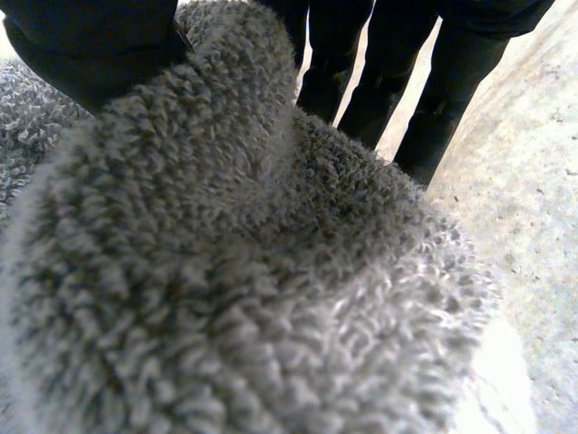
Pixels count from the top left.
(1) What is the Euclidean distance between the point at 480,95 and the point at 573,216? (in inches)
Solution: 10.1in
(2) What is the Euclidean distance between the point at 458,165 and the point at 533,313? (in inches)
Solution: 10.5in
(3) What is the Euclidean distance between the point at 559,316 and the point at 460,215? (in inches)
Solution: 8.1in
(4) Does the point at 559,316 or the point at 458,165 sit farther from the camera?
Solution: The point at 458,165
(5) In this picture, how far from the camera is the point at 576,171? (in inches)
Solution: 21.9in
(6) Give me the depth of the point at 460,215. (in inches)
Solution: 24.3in
